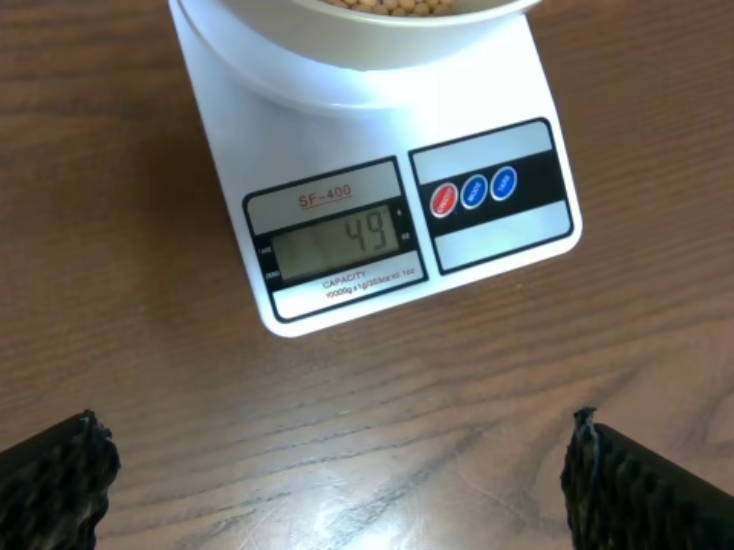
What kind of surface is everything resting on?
Everything is resting on a brown surface with a wood-grain pattern.
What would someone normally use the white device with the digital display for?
Weighing food or ingredients.
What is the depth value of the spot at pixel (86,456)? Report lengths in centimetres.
9.1 cm
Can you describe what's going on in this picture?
A white digital kitchen scale sits on a brown wood-grain surface, with a pale bowl holding small round tan pieces on top of it. The scale has a small display and a panel with one red and two blue buttons. Two dark, ridged gripper fingers reach in from the lower left and lower right corners.
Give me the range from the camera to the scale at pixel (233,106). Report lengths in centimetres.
19.9 cm
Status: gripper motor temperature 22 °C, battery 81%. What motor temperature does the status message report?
The gripper motor temperature is reported as 22 °C.
